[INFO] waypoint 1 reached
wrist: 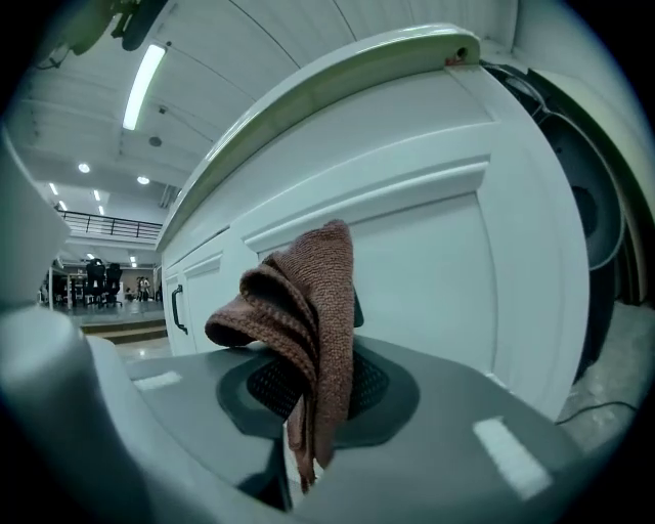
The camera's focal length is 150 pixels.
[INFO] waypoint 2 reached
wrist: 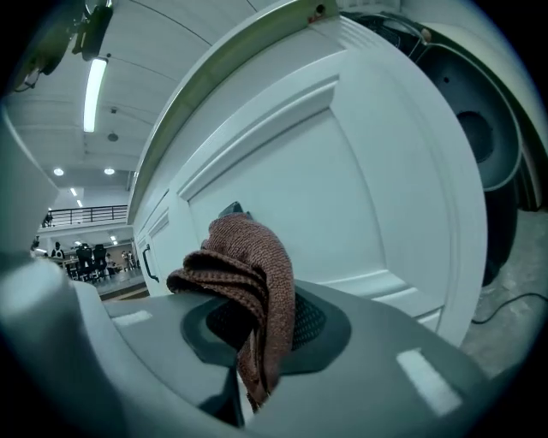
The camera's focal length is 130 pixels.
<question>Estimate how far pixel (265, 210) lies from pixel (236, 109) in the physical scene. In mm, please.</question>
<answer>roughly 118 millimeters</answer>
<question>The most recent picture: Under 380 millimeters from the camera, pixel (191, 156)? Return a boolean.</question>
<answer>True</answer>
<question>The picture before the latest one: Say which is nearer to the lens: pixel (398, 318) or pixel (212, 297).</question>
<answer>Pixel (398, 318), I think.</answer>
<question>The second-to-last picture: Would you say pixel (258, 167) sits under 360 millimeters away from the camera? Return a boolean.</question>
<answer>True</answer>
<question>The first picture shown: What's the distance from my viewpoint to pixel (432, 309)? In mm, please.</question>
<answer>The depth is 87 millimeters.</answer>
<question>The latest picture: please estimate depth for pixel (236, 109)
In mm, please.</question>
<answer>Roughly 118 millimeters.</answer>
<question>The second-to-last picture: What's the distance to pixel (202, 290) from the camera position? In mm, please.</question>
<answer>I'd say 246 millimeters.</answer>
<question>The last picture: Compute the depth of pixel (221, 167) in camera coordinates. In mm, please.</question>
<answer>I'd estimate 127 millimeters.</answer>
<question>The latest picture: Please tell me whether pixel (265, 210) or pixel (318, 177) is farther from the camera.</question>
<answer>Pixel (265, 210) is deeper.</answer>
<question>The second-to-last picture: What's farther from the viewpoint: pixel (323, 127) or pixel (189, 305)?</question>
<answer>Pixel (189, 305), I'd say.</answer>
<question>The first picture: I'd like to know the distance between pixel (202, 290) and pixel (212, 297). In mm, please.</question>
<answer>The distance is about 49 millimeters.</answer>
